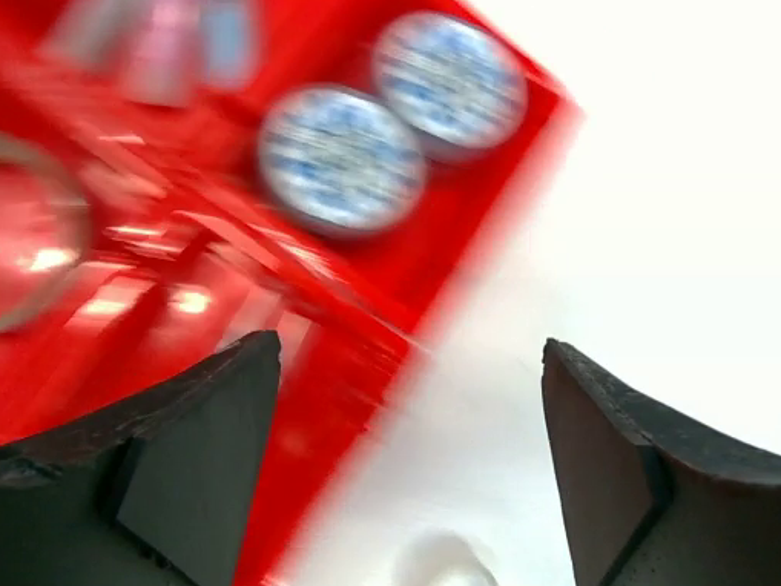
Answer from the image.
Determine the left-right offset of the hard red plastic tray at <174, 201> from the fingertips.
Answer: Just about 94mm left.
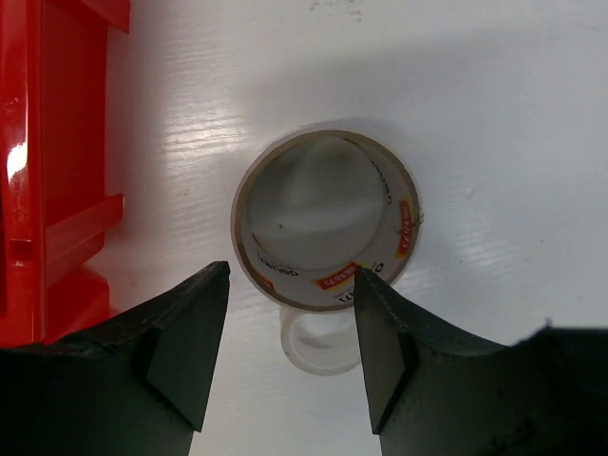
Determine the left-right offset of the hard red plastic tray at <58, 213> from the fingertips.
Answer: Just about 83mm left.
